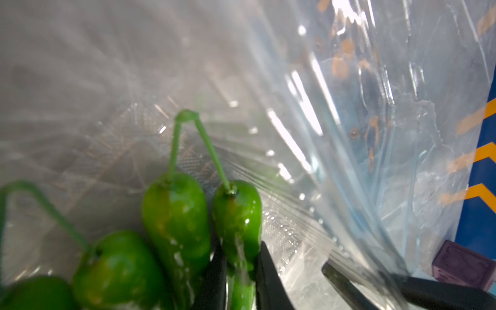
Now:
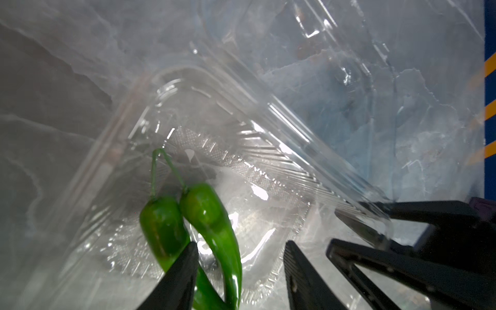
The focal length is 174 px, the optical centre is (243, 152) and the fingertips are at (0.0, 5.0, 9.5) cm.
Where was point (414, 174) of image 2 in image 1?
[405, 215]
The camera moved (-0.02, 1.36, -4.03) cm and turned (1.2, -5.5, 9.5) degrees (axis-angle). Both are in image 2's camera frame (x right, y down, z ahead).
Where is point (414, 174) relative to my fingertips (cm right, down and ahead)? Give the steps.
In image 1: (405, 215)
Lens distortion: small
Corrected for the turn = (405, 215) rotated by (-1.2, 5.5, -9.5) degrees = (451, 194)
Parallax in x = 451 − 414 = 37 px
Pixels from centre = 451 − 243 = 208 px
Depth = (focal length × move right − pixels from centre × move ahead) ÷ parallax = (174 × (-0.02) − 208 × (-4.03)) ÷ 37 = (-3.48 − (-838.24)) ÷ 37 = 834.76 ÷ 37 = 22.6 cm
Right of the camera ≈ 22.4 cm
Down from the camera ≈ 2.6 cm
From the fingertips = (right, down, depth) − fingertips = (22.4, 2.6, 22.6) − (0.0, 5.0, 9.5) = (22.4, -2.4, 13.1) cm
Between the fingers? no
